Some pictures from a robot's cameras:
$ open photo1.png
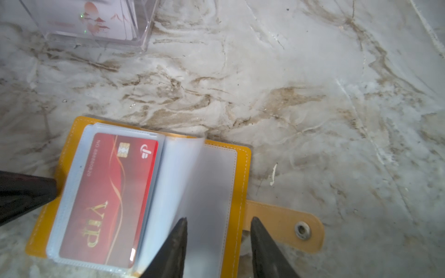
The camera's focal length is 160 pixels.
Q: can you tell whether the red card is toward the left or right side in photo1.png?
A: left
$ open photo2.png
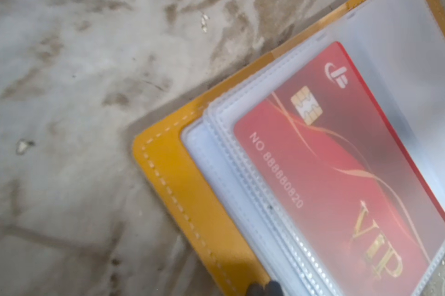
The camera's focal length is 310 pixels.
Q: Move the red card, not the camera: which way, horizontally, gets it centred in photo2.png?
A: left
